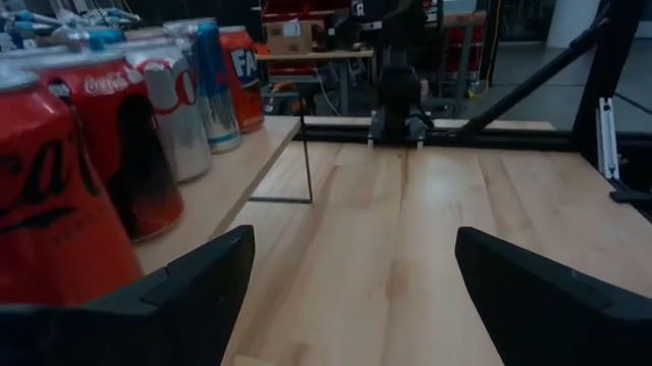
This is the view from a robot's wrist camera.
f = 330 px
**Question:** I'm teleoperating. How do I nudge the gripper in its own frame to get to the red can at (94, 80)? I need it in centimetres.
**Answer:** Using the gripper's own axes, the move from the fingertips to the red can at (94, 80) is 14.2 centimetres left, 4.8 centimetres up and 9.5 centimetres forward.

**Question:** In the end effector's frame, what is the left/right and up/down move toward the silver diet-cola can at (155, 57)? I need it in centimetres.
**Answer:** It's 14.8 centimetres left and 6.3 centimetres up in the gripper's frame.

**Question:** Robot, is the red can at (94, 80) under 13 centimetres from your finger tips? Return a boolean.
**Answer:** False

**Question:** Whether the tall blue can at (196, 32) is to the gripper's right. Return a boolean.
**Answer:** False

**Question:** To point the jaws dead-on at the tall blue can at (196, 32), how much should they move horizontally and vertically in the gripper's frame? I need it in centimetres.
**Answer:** The sideways and vertical offset from the gripper's axis to the tall blue can at (196, 32) is 14.1 centimetres left and 8.8 centimetres up.

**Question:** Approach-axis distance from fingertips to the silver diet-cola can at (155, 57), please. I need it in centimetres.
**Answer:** 18.2 centimetres in the pointing direction.

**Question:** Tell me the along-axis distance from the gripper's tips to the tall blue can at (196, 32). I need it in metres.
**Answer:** 0.256 metres ahead.

